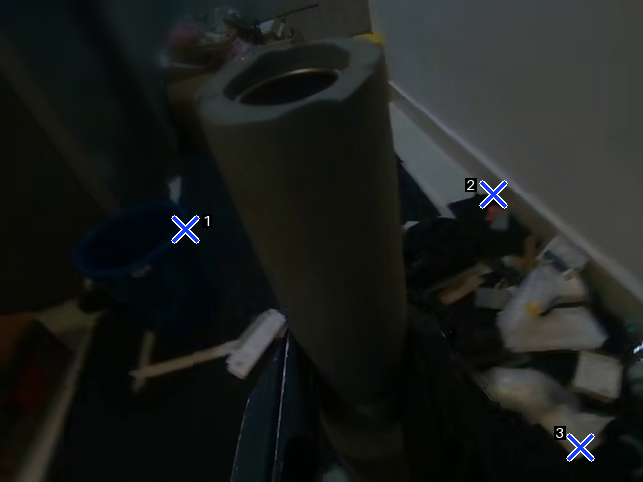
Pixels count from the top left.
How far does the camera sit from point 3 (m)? 0.64 meters
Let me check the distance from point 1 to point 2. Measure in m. 0.85 meters
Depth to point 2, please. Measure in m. 1.18 meters
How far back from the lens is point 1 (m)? 0.95 meters
